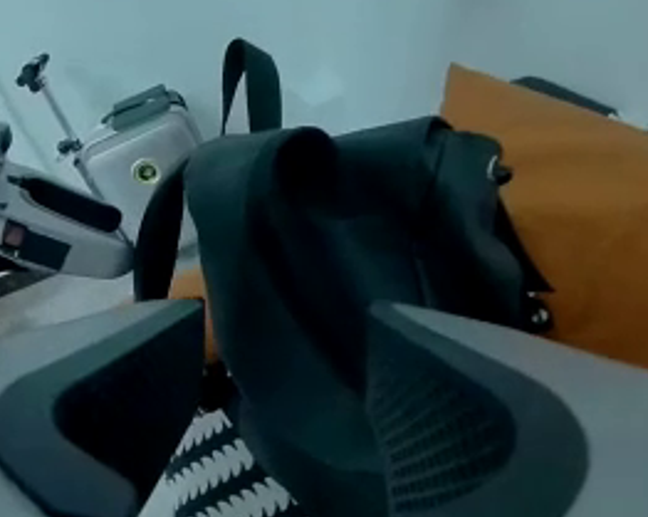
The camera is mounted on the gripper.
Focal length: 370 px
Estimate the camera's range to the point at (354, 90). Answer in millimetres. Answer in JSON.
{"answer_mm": 1000}
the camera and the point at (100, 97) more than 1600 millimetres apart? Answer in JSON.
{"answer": false}
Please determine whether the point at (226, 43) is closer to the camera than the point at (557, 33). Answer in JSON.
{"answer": false}
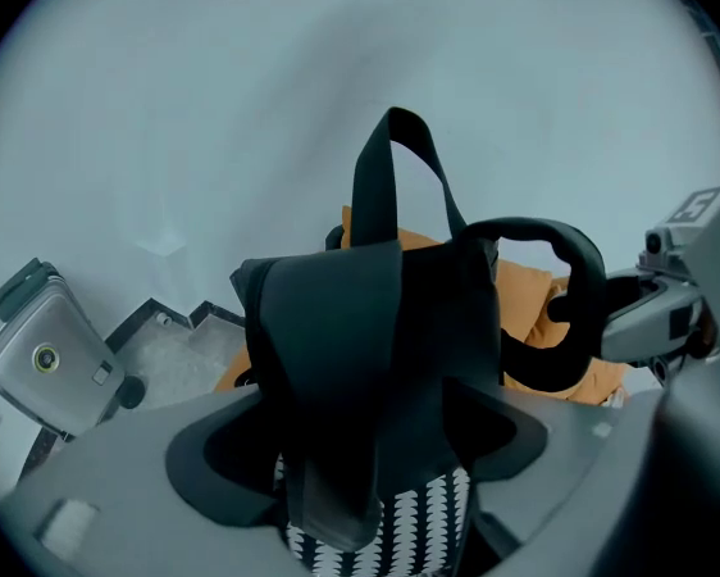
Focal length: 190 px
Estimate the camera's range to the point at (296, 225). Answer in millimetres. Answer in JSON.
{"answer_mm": 551}
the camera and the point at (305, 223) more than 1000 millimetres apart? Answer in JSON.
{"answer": false}
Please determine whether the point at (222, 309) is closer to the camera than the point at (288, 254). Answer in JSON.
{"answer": false}
